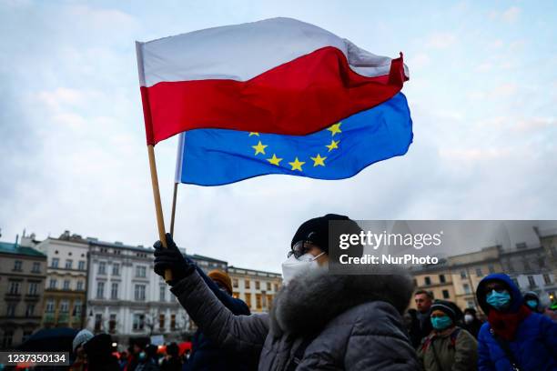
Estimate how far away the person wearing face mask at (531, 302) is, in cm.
465.6
